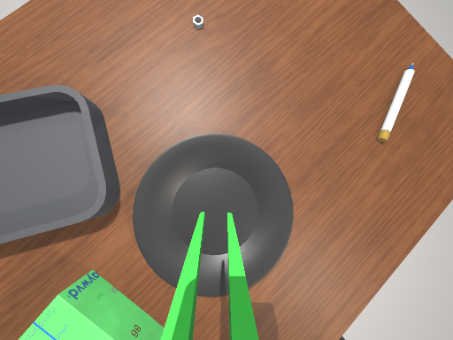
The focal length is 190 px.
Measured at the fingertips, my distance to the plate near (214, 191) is 0.125 meters.
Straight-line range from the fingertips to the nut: 0.265 meters.
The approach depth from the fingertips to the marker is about 0.185 meters.
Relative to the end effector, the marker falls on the right.
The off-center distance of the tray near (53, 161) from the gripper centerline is 0.191 meters to the left.
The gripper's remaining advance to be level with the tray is 0.115 meters.
